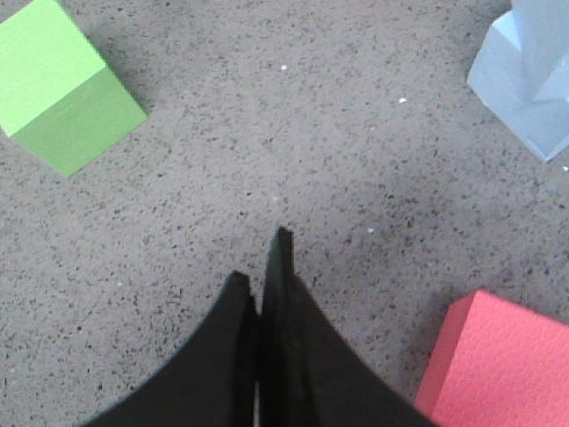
Tell me how wide the green cube is.
1) 3.1 centimeters 2) 11.0 centimeters 3) 5.9 centimeters
Answer: 3
Q: distance between the pebbly blue block at [549, 124] and the green cube at [43, 81]?
1) 24.8 centimeters 2) 46.0 centimeters
Answer: 1
